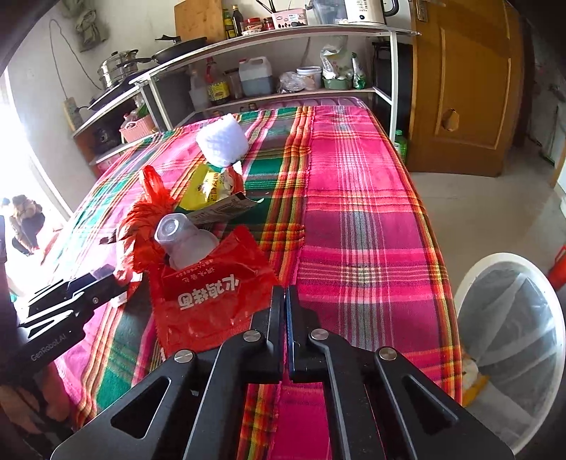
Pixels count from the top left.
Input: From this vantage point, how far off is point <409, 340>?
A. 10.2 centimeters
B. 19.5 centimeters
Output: A
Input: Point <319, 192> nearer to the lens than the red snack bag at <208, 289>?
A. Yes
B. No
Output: B
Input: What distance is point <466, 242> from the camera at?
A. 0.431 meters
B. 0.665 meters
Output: B
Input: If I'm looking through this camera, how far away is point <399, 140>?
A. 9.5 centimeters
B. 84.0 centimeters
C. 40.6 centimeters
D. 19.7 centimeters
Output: B
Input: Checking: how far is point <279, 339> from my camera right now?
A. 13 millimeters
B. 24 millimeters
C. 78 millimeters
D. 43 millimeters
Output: C
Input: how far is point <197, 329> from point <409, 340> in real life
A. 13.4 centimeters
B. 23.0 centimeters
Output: A
